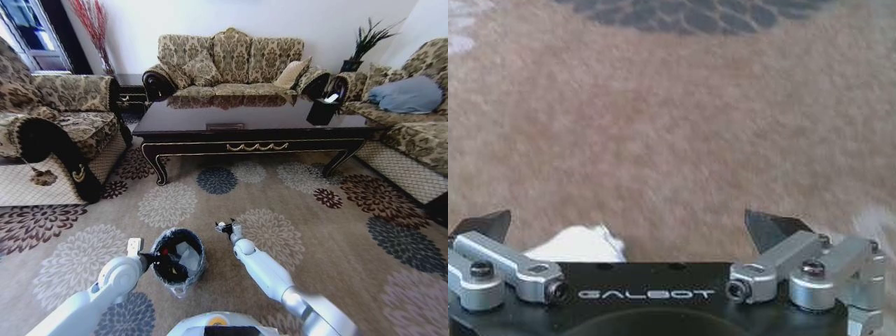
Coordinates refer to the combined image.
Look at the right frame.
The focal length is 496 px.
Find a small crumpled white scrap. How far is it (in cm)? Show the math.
Position in the image: (575, 242)
Opposite edges: (543, 243), (624, 243)
Apparent span = 624 - 543 = 81 px
Physical span ≈ 4.2 cm
Depth = focal length * physical span / apparent span = 496 * 4.2 / 81 = 25.7 cm
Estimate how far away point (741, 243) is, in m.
0.275
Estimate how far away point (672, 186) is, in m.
0.313
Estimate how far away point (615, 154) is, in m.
0.339
